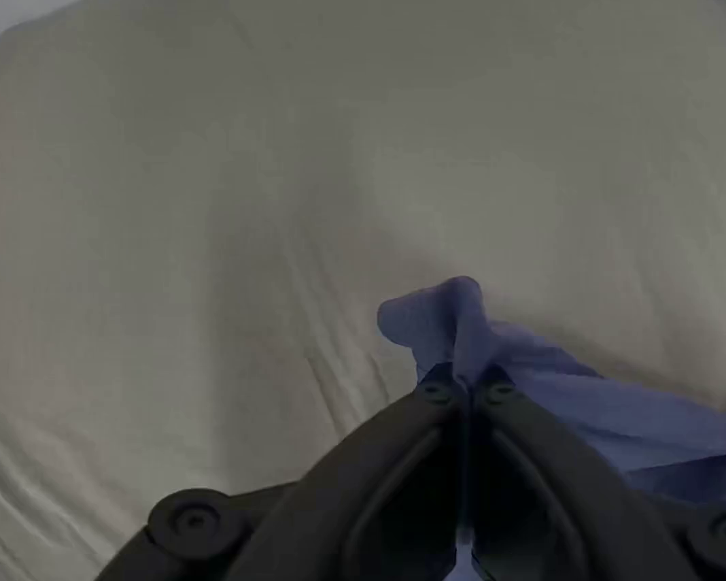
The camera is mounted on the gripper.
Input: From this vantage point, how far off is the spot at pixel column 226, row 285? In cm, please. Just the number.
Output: 26.5
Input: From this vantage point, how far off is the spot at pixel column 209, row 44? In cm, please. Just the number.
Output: 36.6
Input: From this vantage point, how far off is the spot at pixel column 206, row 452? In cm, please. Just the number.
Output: 23.1
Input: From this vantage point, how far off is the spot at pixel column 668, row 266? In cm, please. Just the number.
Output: 24.1
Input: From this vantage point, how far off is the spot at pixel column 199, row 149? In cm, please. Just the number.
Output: 30.8
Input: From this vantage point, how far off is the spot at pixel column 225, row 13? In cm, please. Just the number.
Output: 39.1
